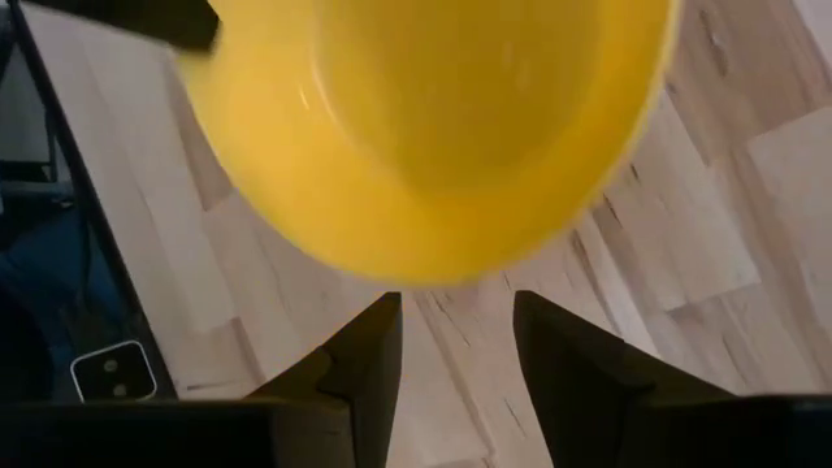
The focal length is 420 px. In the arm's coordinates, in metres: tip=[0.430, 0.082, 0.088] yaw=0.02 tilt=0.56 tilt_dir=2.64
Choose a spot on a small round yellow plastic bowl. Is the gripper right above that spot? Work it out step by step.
Small round yellow plastic bowl: pixel (420, 122)
Going straight down, the gripper lands at: (546, 263)
Gap right in the picture ~ -0.027 m
Gap up in the picture ~ 0.053 m
Picture right, in the arm's axes = (cos(yaw), sin(yaw)) = (cos(0.02), sin(0.02)) = (1.000, 0.020)
Picture up, in the arm's axes = (-sin(yaw), cos(yaw)) = (-0.020, 1.000)
Move = gap right * picture right + gap up * picture up = -0.027 * (1.000, 0.020) + 0.053 * (-0.020, 1.000) = (-0.028, 0.052) m
New position = tip + move = (0.430, 0.082) + (-0.028, 0.052) = (0.402, 0.134) m
Length of the move = sqrt((-0.028)**2 + 0.052**2) = 0.059 m
Lined up (within 0.02 m)? 0.059 >= 0.02, so no
